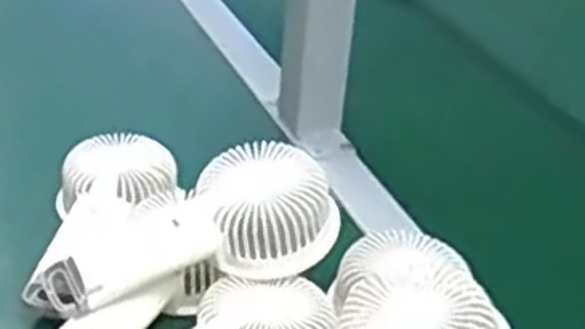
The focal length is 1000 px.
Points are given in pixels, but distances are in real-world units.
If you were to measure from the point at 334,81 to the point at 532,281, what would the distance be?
49.7cm

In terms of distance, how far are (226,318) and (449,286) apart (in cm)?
12.8

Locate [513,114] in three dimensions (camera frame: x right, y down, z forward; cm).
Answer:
(24.7, -5.6, 116.3)

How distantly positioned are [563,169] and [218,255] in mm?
638

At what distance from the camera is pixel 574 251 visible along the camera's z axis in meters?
1.138

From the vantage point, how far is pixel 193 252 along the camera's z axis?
58.6 cm

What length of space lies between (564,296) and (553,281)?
0.019 meters

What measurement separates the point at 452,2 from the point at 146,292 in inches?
30.08

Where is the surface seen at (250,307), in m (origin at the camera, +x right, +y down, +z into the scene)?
(-0.024, 0.082, 0.576)

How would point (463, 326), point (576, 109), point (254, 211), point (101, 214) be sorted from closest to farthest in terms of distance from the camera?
1. point (463, 326)
2. point (254, 211)
3. point (101, 214)
4. point (576, 109)

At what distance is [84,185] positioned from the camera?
0.672 m

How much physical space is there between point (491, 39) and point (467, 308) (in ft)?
2.402

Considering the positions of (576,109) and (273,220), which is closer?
(273,220)

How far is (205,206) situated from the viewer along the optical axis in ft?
1.939

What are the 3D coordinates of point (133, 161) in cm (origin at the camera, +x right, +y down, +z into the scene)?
(-11.0, -0.2, 68.4)

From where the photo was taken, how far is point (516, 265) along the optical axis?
1177 millimetres

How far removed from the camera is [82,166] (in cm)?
67.9

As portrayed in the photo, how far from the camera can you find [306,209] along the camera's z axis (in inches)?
23.49

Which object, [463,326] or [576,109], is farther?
[576,109]

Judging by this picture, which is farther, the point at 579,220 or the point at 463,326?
the point at 579,220

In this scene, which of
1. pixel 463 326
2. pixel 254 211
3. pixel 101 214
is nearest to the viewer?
pixel 463 326

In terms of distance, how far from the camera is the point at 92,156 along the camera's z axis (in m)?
0.683

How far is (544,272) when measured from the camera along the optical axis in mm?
1163
